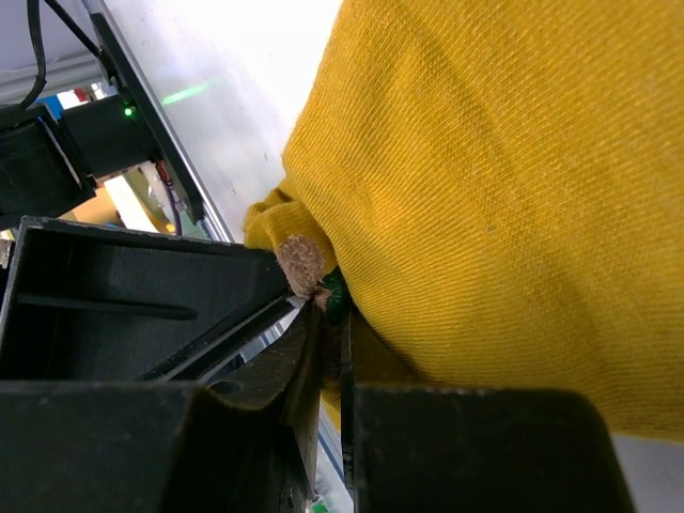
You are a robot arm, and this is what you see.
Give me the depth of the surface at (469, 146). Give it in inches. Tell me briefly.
The camera sees the surface at (469, 146) at a depth of 2.9 in.
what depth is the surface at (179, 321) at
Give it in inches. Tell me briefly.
The surface at (179, 321) appears at a camera distance of 5.3 in.
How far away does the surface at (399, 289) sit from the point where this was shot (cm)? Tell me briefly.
From where the picture was taken, the surface at (399, 289) is about 10.2 cm away.
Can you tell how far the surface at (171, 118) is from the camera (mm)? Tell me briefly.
Measured from the camera, the surface at (171, 118) is 320 mm away.
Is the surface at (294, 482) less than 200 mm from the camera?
Yes.
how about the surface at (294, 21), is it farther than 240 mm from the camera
No.
